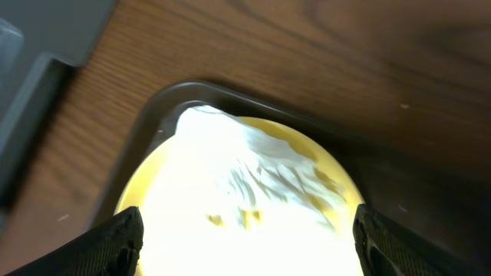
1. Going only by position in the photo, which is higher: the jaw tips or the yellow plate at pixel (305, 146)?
The yellow plate at pixel (305, 146).
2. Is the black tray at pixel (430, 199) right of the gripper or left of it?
Right.
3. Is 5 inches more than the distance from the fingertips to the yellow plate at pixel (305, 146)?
Yes.
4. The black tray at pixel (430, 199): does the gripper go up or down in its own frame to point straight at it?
Down.
